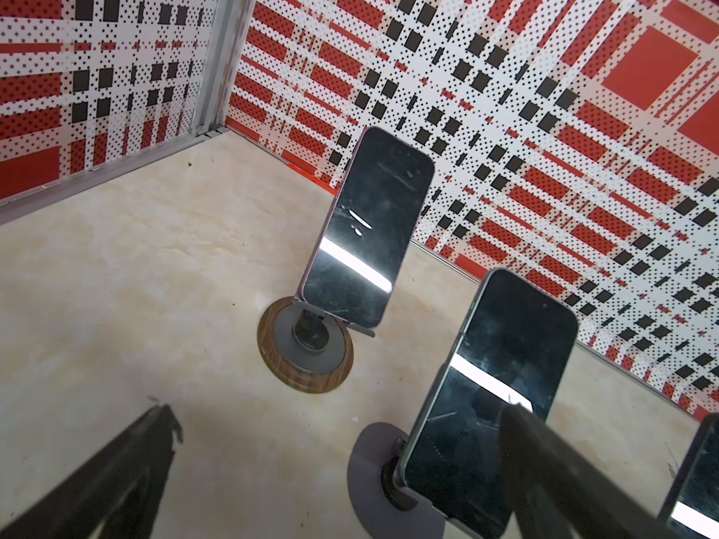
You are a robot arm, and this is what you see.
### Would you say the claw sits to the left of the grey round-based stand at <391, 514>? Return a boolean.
True

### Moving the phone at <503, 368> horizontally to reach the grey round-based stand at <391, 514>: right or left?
Left

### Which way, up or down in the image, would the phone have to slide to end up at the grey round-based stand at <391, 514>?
Down

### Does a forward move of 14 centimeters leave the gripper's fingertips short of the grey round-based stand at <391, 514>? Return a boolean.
False

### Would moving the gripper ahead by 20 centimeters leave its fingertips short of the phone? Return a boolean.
False

